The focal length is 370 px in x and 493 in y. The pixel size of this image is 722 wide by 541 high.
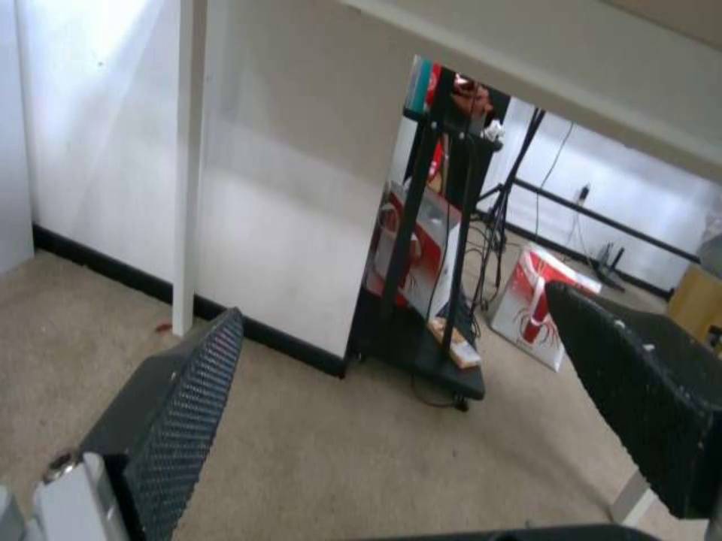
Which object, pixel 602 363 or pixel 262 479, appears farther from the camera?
pixel 262 479

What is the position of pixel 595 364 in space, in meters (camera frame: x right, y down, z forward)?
(0.059, 0.017, 0.092)

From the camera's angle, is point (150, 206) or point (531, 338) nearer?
point (150, 206)

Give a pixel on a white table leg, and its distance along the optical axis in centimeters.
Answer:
(189, 165), 79.5 centimeters

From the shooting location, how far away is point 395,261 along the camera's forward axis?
1.032 m

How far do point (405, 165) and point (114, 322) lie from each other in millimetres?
973

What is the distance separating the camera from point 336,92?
2.640 feet

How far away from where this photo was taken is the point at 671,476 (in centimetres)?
7.1

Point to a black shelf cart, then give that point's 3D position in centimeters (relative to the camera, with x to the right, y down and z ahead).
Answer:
(429, 247), at (19.7, -6.5, 107.1)

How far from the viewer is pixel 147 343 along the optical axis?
0.900 metres

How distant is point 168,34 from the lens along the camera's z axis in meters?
0.815

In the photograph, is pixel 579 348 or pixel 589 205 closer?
pixel 579 348

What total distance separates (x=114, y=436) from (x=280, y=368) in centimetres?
94.0

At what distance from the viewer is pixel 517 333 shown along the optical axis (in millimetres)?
1488

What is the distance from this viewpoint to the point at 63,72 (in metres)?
0.867

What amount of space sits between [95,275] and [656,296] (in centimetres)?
365.6

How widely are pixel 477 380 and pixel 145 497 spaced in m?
1.118

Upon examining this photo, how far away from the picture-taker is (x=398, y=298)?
1.258 m

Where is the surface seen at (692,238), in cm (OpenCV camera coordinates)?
(251.0, -22.4, 276.3)
